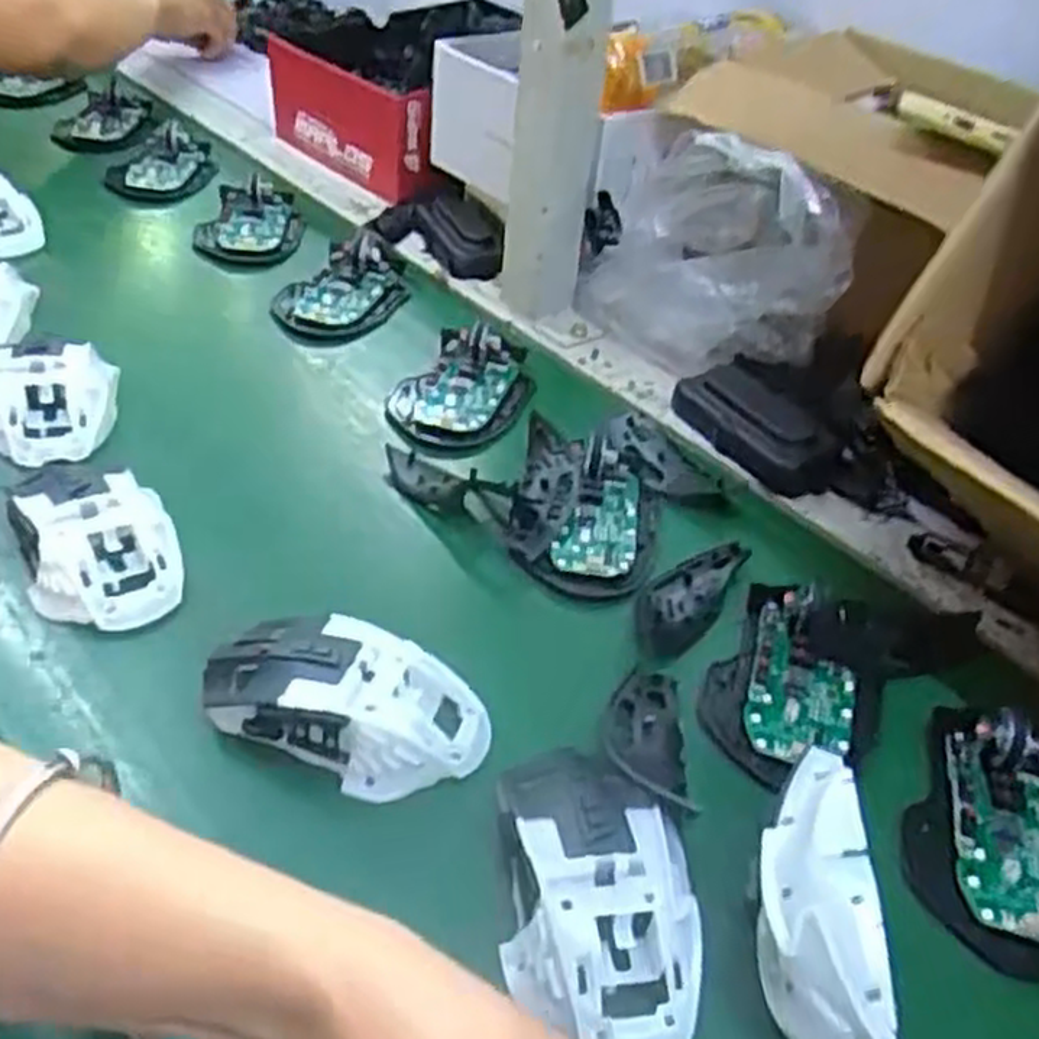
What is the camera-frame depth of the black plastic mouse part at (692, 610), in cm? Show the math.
Edges: (639, 654), (747, 548)
True span across the view ≈ 7.3 cm
Apparent span = √((747 − 639)² + (654 − 548)²) = 151 px
Focal length ≈ 1040 px
Distance from the camera = focal length × true span ÷ apparent span = 1040 × 7.3 ÷ 151 = 50.3 cm
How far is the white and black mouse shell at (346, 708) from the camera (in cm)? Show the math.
Edges: (223, 645), (477, 770)
True span across the view ≈ 11.4 cm
Apparent span = √((477 − 223)² + (770 − 645)²) = 283 px
Distance from the camera = focal length × true span ÷ apparent span = 1040 × 11.4 ÷ 283 = 41.9 cm
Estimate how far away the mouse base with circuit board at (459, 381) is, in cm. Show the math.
Edges: (509, 341), (418, 447)
True span across the view ≈ 8.4 cm
Apparent span = √((509 − 418)² + (447 − 341)²) = 140 px
Distance from the camera = focal length × true span ÷ apparent span = 1040 × 8.4 ÷ 140 = 62.4 cm
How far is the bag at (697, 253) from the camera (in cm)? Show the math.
Edges: (794, 158), (665, 368)
True span across the view ≈ 15.7 cm
Apparent span = √((794 − 665)² + (368 − 158)²) = 246 px
Distance from the camera = focal length × true span ÷ apparent span = 1040 × 15.7 ÷ 246 = 66.4 cm
